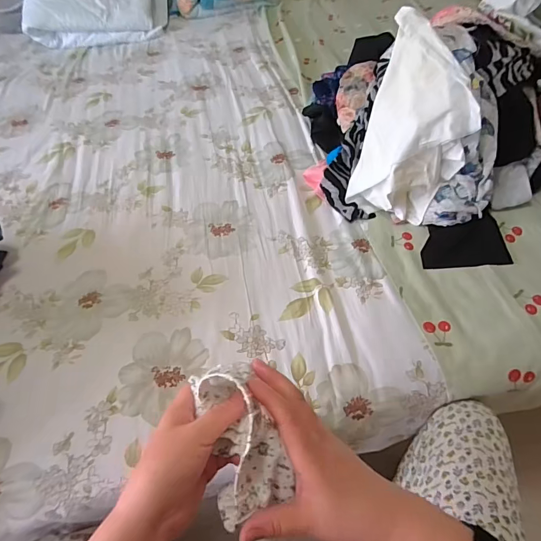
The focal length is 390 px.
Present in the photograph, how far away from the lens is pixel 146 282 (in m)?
0.73

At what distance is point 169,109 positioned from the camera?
108.7 centimetres

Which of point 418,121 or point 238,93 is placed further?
point 238,93

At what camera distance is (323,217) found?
0.80 metres

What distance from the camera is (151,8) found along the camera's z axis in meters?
1.38

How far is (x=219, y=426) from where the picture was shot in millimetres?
326

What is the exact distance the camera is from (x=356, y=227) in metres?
0.78

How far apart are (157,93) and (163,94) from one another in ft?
0.07

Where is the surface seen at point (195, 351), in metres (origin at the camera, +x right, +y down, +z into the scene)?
(-0.124, 0.132, 0.642)

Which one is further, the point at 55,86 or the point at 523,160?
the point at 55,86

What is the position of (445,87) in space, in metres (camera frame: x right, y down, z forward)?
(0.310, -0.326, 0.682)

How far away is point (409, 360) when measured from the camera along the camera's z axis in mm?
616

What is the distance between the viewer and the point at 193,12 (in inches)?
55.94

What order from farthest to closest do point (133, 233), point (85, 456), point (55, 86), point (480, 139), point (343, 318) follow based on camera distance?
point (55, 86), point (133, 233), point (480, 139), point (343, 318), point (85, 456)

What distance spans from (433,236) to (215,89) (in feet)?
2.53

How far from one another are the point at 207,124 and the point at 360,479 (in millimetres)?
937

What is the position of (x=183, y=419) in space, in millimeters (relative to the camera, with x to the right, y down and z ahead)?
(-74, 127, 338)

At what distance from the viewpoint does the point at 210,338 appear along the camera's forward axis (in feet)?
2.14

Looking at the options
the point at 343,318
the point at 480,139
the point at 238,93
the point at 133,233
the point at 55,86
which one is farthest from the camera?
the point at 55,86

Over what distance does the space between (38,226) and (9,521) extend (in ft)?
1.82

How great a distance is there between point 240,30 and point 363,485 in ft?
4.69

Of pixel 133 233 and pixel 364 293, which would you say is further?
pixel 133 233

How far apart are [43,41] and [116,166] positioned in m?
0.81
